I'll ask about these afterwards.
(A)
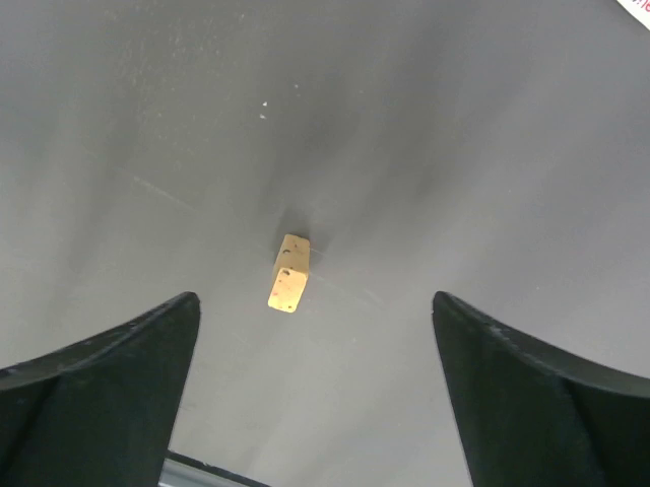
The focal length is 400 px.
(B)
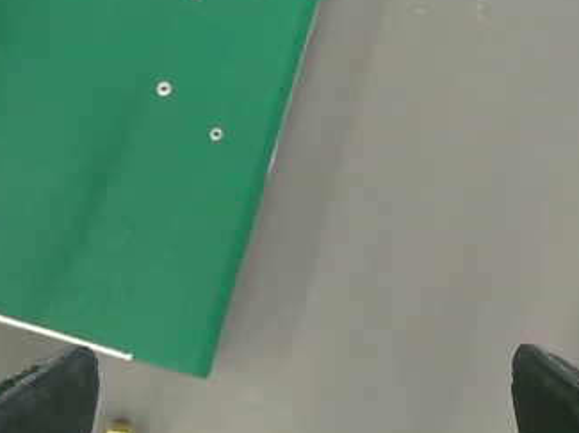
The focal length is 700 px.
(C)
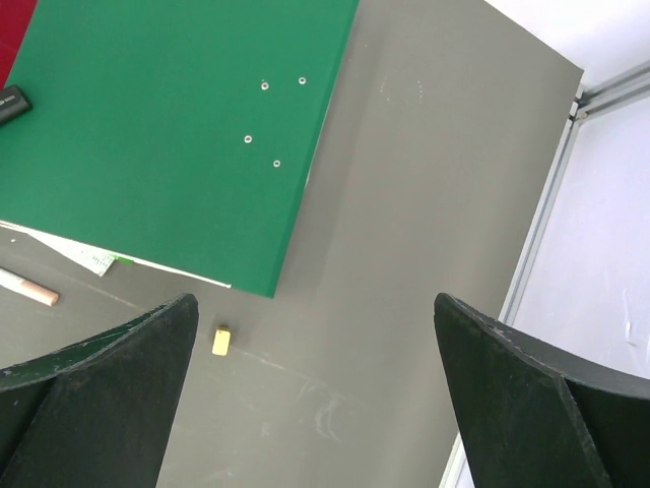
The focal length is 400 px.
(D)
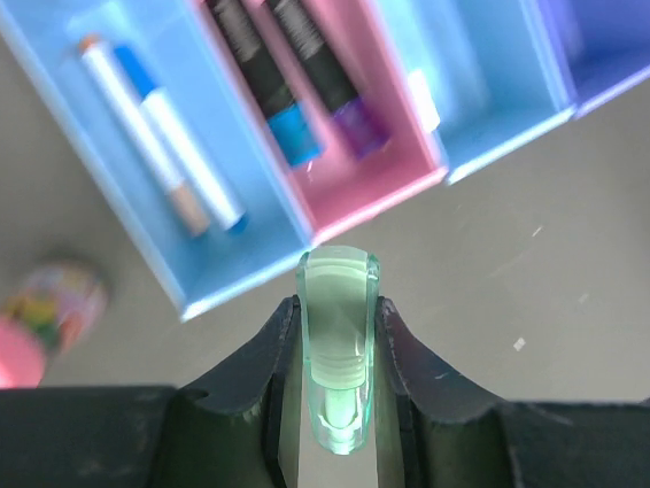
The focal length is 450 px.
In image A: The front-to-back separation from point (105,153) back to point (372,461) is four inches.
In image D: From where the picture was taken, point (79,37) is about ten inches away.
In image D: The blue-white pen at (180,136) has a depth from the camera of ten inches.
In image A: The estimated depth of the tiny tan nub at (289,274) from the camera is seven inches.
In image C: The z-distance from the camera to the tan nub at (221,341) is fifteen inches.
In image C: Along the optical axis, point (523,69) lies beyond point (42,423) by eighteen inches.
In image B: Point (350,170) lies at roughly seventeen inches from the camera.
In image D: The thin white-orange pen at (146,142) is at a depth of ten inches.
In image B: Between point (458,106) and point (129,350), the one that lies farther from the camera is point (458,106).
